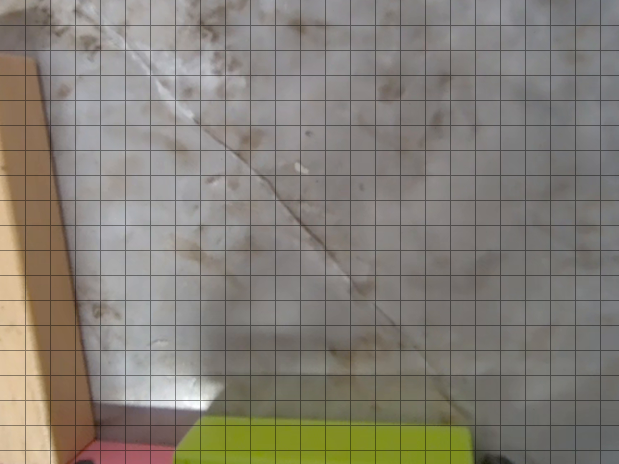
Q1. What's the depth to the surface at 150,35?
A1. 3.9 in

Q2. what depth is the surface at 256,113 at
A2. 3.8 in

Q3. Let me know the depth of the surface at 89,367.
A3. 4.8 in

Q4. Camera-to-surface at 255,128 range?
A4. 3.9 in

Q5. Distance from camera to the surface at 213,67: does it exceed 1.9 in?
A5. Yes

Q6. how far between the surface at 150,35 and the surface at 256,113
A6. 1.1 in

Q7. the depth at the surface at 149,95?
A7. 4.1 in

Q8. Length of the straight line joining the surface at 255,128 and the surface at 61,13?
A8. 2.0 in

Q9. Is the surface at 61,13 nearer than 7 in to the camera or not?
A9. Yes

